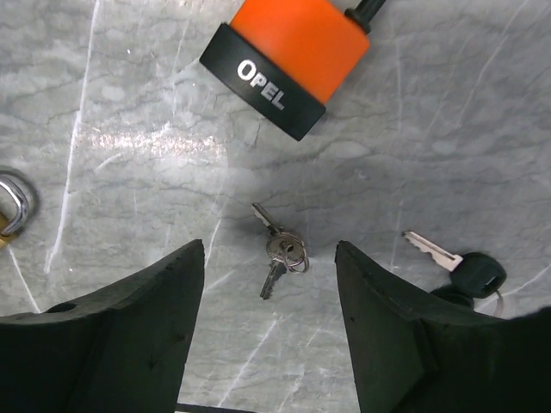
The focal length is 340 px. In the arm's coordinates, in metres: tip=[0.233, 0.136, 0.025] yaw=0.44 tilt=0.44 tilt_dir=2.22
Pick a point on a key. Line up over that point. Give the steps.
Key: at (477, 275)
Where the gripper would land: (274, 226)
Gap right in the image ≈ 0.098 m
Gap up in the image ≈ -0.021 m
Image right, in the arm's axes = (cos(yaw), sin(yaw)) = (cos(0.44), sin(0.44)) = (0.905, 0.426)
Image up, in the arm's axes = (-sin(yaw), cos(yaw)) = (-0.426, 0.905)
Move = gap right × image right + gap up × image up = 0.098 × (0.905, 0.426) + (-0.021) × (-0.426, 0.905) = (0.098, 0.023) m
Goal = tip + move = (0.233, 0.136) + (0.098, 0.023) = (0.331, 0.159) m
Length of the move = √(0.098² + 0.023²) = 0.101 m
Already lined up (within 0.02 m)? 0.101 ≥ 0.02, so no
